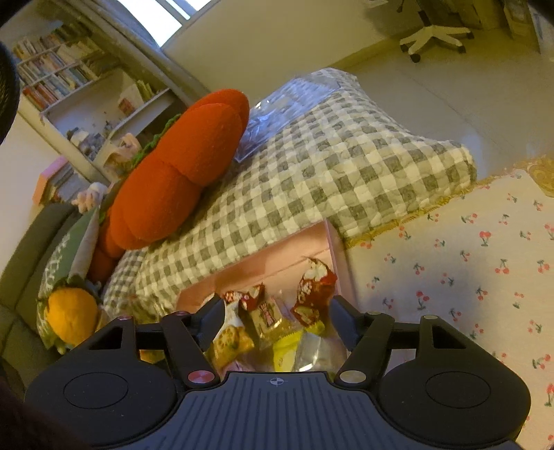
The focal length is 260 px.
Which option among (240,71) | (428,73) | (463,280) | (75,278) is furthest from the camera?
(240,71)

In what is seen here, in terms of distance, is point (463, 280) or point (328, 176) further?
point (328, 176)

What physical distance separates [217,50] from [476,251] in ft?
7.218

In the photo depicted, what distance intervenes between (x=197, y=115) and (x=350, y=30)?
1.870m

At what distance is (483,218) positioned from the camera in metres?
0.196

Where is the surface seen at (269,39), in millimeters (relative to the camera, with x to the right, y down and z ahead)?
(-63, -1526, 1549)

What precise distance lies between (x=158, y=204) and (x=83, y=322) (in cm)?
22.7

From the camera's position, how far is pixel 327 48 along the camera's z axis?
5.155 ft

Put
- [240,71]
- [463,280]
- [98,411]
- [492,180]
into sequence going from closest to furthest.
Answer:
[98,411] < [463,280] < [492,180] < [240,71]

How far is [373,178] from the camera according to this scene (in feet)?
0.864

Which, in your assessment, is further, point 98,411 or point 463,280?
point 463,280

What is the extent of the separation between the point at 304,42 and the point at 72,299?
209.0 cm

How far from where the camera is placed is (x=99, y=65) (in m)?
1.329

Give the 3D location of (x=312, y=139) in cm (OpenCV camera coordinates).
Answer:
(4.8, -13.7, 33.5)

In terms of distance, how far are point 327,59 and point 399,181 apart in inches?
76.51

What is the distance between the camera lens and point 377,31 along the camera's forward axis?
4.540ft

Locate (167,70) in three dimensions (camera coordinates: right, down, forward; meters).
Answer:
(-0.831, -1.269, 1.521)

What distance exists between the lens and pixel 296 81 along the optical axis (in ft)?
1.952

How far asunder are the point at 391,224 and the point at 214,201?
274 millimetres

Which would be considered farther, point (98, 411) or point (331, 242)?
point (331, 242)

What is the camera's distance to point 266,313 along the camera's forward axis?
10.64 inches

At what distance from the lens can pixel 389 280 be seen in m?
0.234

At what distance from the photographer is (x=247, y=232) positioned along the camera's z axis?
335 mm
